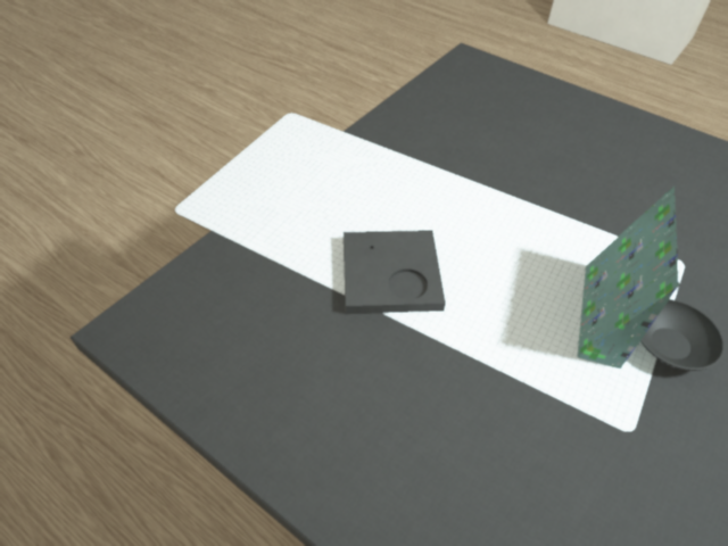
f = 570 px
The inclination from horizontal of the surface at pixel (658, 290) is 72 degrees.
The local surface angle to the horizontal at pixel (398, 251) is 0 degrees.
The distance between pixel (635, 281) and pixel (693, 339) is 13.1 centimetres.
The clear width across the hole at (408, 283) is 4.8 centimetres.
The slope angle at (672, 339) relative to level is 0 degrees.
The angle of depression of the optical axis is 50 degrees.
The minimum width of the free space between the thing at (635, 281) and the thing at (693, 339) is 0.6 centimetres.
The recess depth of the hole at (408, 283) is 0.6 centimetres.
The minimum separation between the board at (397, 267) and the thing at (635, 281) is 15.9 centimetres.
